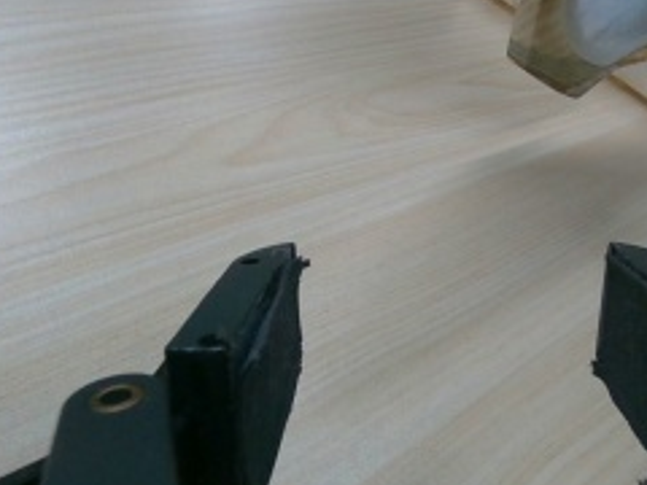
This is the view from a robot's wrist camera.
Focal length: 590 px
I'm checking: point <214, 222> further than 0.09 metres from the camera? yes
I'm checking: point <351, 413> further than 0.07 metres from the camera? yes
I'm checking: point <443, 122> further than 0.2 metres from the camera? yes
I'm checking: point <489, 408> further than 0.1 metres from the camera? yes
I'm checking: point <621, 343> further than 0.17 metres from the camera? no
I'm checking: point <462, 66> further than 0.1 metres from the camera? yes
